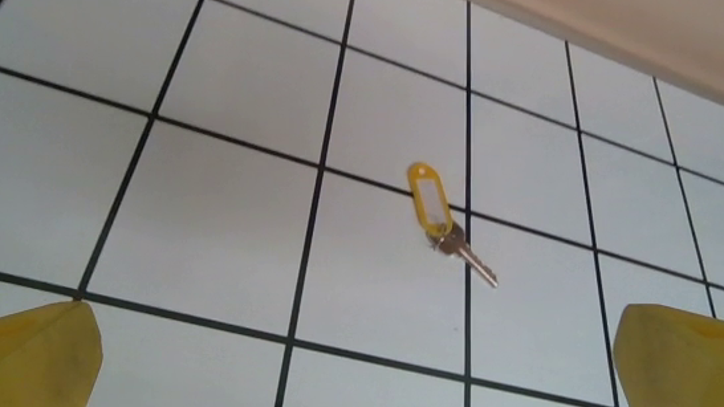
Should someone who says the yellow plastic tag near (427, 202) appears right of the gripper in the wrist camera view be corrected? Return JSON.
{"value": "no"}

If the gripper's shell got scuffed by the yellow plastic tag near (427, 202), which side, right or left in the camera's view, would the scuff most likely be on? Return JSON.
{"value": "right"}

